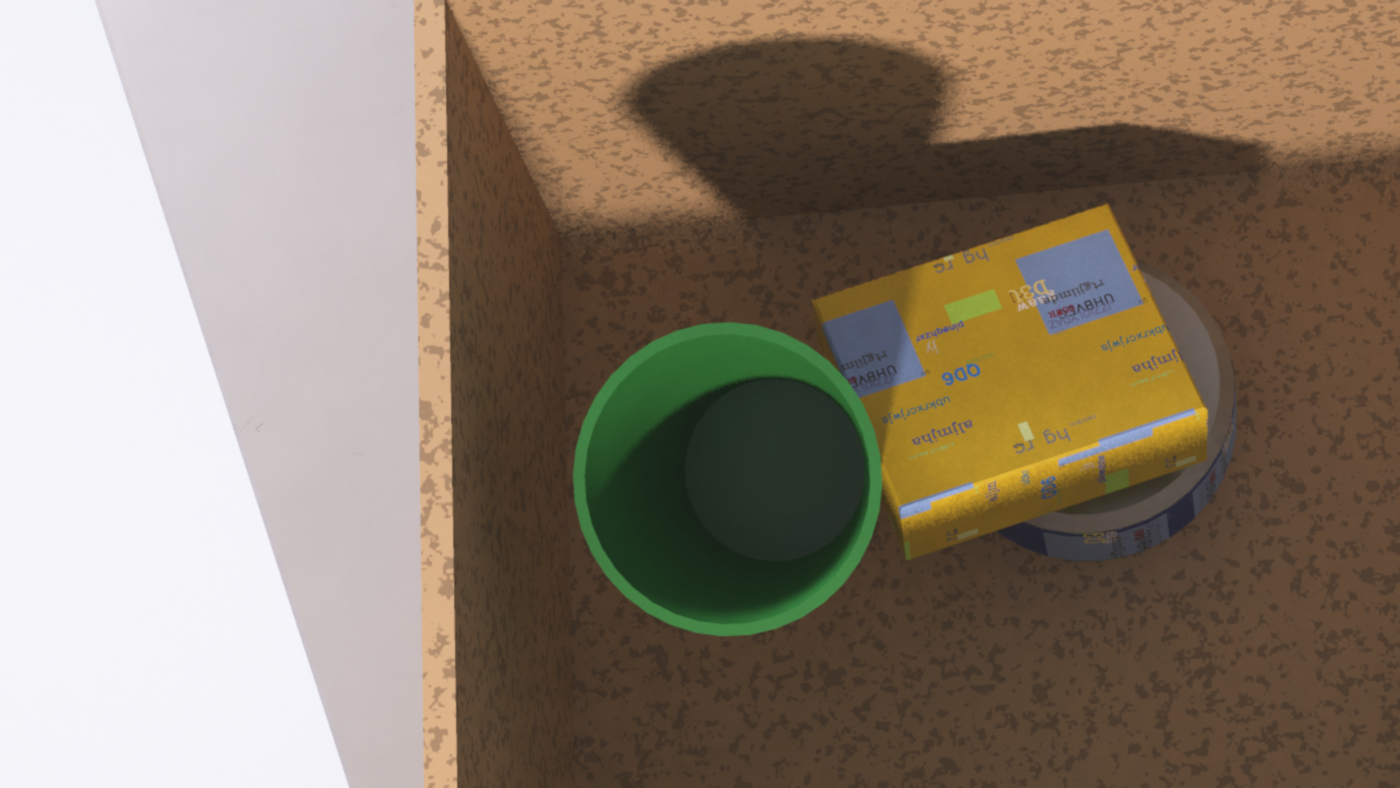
Check: the box at (1014, 380) nearer than 20 inches to camera? Answer in JSON.
Answer: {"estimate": false}
Tell me how far it is between the cup at (727, 479) and point (1167, 219). Give it in inches. Answer in JSON.
Answer: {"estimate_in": 7.0}
is the camera less than 20 inches away from the cup at (727, 479)
Answer in JSON.
Answer: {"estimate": false}
Estimate how far point (663, 311) lies from the box at (1014, 380) in the physical scene. Give it in inches. Answer in JSON.
Answer: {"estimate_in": 5.7}
What is the distance between the camera and point (1167, 219)? Give it in inches. Answer in JSON.
Answer: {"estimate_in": 44.6}
What's the depth of point (1073, 63) in this frame? Give it in inches. Answer in JSON.
Answer: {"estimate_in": 41.7}
